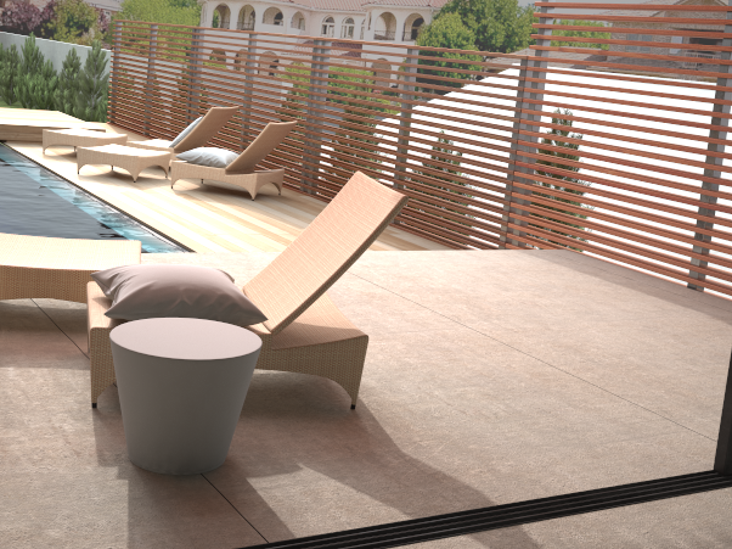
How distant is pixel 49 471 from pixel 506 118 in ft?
20.4

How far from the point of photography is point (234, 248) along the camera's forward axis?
27.9 feet

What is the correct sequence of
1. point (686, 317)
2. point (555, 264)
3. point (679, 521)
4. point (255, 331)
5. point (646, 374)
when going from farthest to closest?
1. point (555, 264)
2. point (686, 317)
3. point (646, 374)
4. point (255, 331)
5. point (679, 521)

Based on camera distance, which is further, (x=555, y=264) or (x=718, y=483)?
(x=555, y=264)

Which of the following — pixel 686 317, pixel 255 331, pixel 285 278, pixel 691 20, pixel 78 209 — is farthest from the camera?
pixel 78 209

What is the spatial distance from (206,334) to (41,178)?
27.3 feet

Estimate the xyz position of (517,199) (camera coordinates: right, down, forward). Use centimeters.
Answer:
(124, -62, 877)

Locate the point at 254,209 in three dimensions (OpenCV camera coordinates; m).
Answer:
(-1.09, -0.63, 10.51)

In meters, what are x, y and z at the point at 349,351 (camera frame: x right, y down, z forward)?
(-0.06, 0.28, 4.04)

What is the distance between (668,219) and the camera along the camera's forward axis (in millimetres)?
7378

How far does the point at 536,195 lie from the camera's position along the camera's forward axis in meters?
9.50

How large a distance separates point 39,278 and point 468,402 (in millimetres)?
1897

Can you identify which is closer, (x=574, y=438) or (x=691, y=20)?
(x=574, y=438)

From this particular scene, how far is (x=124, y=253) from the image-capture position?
5.11 metres

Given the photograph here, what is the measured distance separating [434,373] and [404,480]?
123 centimetres

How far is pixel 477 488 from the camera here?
3484mm

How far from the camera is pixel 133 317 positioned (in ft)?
12.6

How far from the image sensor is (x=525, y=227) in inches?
343

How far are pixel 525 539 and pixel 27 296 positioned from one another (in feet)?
8.30

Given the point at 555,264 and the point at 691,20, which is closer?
the point at 691,20

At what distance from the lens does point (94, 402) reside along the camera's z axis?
3.84 meters

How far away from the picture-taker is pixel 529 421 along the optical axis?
164 inches

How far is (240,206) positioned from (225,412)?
7443mm
